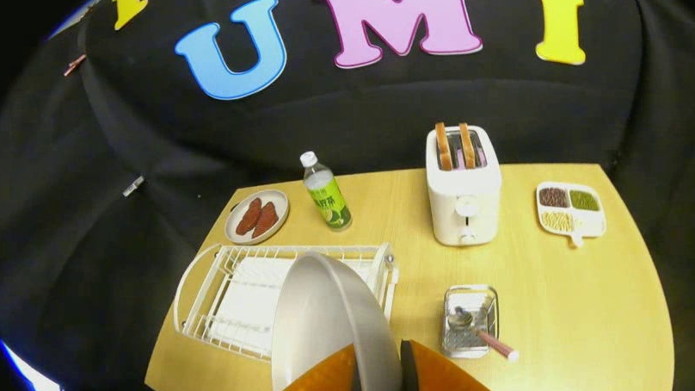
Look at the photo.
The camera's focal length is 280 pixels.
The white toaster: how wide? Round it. The width across the white toaster works out to 5 in.
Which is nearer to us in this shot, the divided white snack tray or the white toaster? Weighing the divided white snack tray against the white toaster for camera distance, the nearer is the white toaster.
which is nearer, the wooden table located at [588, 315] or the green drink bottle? Of the wooden table and the green drink bottle, nearest the camera position is the wooden table.
